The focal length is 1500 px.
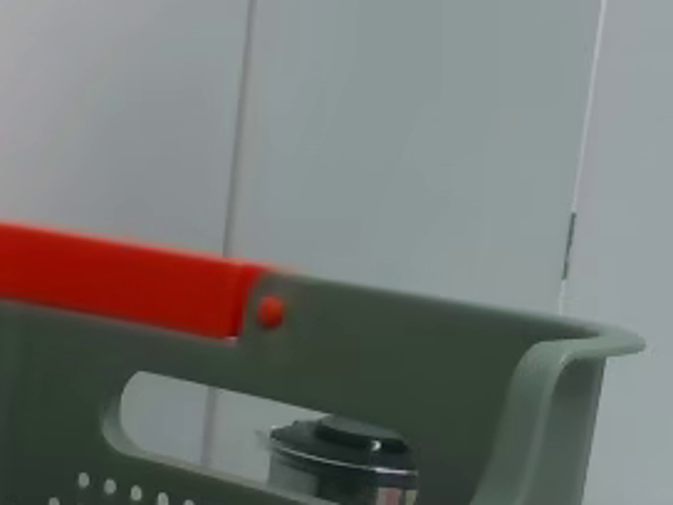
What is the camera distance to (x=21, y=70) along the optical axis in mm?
534

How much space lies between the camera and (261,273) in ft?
1.424

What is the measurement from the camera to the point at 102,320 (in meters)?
0.458

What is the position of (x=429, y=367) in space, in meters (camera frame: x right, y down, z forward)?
(0.024, 0.030, 0.389)

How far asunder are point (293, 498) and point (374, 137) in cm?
34.5

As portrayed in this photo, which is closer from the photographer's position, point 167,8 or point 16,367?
point 16,367

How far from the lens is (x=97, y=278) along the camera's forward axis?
0.460 metres

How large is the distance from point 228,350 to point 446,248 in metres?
0.405

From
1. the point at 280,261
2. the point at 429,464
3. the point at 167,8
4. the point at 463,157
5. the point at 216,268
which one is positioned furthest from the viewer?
the point at 463,157

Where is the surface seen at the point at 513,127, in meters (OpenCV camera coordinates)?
(0.102, -0.072, 0.880)

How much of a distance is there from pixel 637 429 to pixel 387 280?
0.869 ft

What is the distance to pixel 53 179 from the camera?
0.554m

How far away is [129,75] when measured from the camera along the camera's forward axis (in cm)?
58.2

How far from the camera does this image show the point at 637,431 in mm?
957

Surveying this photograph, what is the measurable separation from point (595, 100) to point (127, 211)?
0.460m

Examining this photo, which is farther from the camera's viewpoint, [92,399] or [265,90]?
[265,90]

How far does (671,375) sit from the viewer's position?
0.944 meters

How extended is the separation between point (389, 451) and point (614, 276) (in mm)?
423

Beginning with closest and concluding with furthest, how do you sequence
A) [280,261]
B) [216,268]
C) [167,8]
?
[216,268] → [167,8] → [280,261]

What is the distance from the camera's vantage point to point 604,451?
3.177ft

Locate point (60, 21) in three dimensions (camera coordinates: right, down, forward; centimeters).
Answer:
(-10.0, -8.4, 54.8)

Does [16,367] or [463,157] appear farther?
[463,157]

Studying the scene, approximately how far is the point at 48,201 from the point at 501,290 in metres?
0.403
